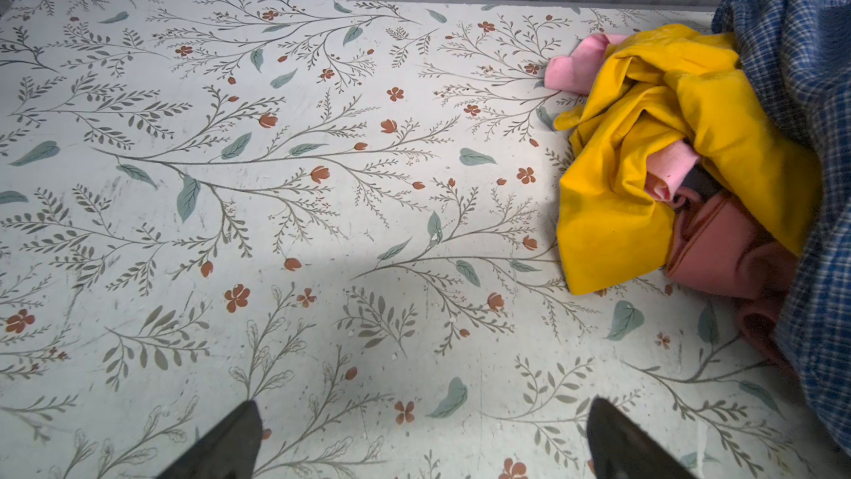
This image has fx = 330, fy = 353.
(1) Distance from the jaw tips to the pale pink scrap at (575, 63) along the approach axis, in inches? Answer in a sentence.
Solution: In the gripper's forward direction, the gap from the tips to the pale pink scrap at (575, 63) measures 11.5 in.
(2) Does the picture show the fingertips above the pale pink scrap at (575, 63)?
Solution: No.
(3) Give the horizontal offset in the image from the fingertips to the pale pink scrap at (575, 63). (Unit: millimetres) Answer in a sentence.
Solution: I need to move sideways to line up with the pale pink scrap at (575, 63), and the move is 154 mm to the right.
